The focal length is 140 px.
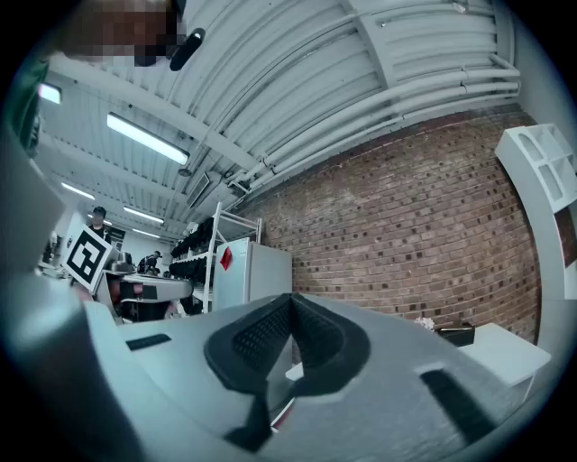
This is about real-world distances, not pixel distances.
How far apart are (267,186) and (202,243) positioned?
4.158 ft

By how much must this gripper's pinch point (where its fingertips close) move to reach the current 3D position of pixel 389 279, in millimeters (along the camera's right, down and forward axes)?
(716, 323, 703)

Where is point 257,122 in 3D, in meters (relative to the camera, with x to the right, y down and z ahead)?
(-0.398, -1.261, 1.391)

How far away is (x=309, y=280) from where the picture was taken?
3.973 feet

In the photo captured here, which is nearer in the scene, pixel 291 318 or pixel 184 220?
pixel 291 318

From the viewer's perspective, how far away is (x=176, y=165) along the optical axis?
1.891 m

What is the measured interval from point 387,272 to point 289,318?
1047 mm

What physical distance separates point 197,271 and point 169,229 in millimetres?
4333

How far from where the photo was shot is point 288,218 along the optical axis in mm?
1605

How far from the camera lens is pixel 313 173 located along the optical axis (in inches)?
61.82

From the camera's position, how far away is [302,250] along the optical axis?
4.451 feet

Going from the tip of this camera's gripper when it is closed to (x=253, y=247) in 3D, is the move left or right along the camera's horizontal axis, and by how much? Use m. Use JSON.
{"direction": "left", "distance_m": 0.262}

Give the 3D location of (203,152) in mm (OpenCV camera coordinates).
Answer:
(-1318, -1129, 1710)

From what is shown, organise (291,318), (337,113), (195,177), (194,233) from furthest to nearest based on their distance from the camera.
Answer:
1. (195,177)
2. (194,233)
3. (337,113)
4. (291,318)

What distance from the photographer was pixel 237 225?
5.371 feet

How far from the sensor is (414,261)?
0.736 m

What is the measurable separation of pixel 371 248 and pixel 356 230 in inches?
7.69

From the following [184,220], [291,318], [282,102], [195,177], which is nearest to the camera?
[291,318]

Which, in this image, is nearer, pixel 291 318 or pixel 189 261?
pixel 291 318

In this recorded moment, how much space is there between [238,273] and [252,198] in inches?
64.44

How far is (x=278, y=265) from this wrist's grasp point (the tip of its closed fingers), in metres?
1.080

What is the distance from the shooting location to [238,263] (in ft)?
3.047

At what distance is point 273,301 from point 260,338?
0.030 m

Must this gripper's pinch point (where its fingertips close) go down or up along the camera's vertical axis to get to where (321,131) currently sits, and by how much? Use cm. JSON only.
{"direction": "up", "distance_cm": 95.7}

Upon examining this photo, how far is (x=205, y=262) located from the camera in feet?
3.795

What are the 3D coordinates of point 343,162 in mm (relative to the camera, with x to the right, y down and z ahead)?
(576, -684, 1334)
